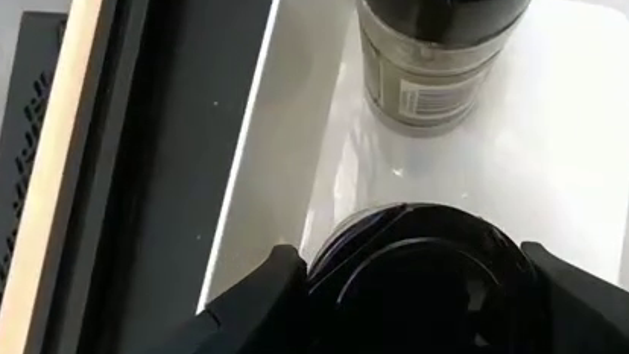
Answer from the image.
From the camera, how far is the spot at pixel (401, 163)?
roughly 19.2 centimeters
Of the dark-grey-lidded jar at (421, 307) and the spot at pixel (192, 64), which lies nearer to the camera?
the dark-grey-lidded jar at (421, 307)
Camera-to-spot at pixel (0, 64) range?
roughly 119.5 centimeters
Distance between the dark-grey-lidded jar at (421, 307) and the spot at pixel (613, 239) please
roughly 14.0 centimeters
Figure out the depth difference between the spot at pixel (613, 239) and the closer spot at pixel (476, 63)
roughly 5.7 centimeters
checking depth order, the spot at pixel (363, 274) or the spot at pixel (75, 318) nearer the camera?
the spot at pixel (363, 274)
Judging from the image, how far is the spot at pixel (192, 64) from the spot at pixel (363, 274)?
roughly 16.4 centimeters
